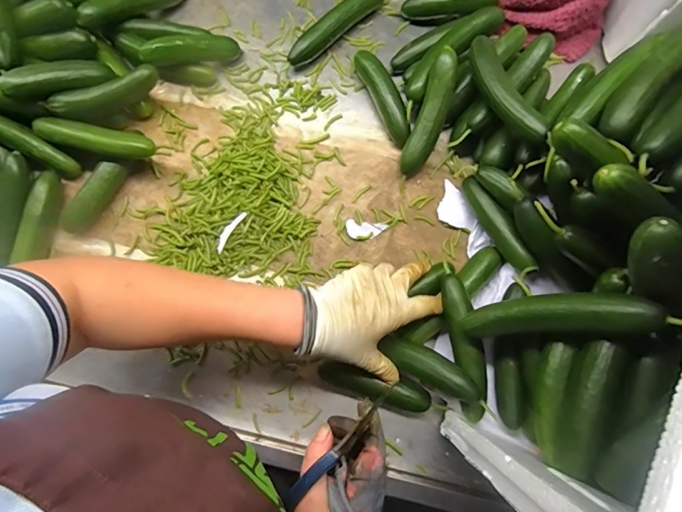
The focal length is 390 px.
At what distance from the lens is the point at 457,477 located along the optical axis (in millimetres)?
416

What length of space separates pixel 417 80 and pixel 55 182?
447mm

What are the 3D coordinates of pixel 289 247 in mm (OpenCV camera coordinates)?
(-61, -10, 460)

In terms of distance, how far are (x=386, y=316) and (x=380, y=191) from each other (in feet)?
0.571

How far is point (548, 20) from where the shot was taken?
1.530ft

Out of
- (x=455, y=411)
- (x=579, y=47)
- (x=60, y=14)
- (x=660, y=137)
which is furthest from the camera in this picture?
(x=579, y=47)

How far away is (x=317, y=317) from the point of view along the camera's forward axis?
346 mm

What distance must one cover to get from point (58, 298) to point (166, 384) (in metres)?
0.187

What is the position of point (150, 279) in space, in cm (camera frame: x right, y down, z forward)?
(-16.0, 2.0, 32.5)

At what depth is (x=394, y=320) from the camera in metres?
0.369

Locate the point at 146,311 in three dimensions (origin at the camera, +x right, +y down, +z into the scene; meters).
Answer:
(-0.157, 0.045, 0.313)

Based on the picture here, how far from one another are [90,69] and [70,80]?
1.01 inches

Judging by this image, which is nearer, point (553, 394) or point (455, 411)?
point (553, 394)

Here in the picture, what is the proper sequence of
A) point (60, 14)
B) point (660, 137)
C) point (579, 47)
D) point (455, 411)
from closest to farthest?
point (660, 137), point (455, 411), point (60, 14), point (579, 47)

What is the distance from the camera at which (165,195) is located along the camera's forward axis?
1.570ft

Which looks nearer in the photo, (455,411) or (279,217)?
(455,411)

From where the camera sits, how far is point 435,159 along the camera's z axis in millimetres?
484

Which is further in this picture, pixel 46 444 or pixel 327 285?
pixel 327 285

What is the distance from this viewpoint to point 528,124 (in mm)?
376

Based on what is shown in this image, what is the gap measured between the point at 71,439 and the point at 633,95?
17.98 inches

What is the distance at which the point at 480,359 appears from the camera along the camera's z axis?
0.383 meters

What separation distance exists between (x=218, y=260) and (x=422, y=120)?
284 millimetres

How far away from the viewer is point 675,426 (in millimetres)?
158
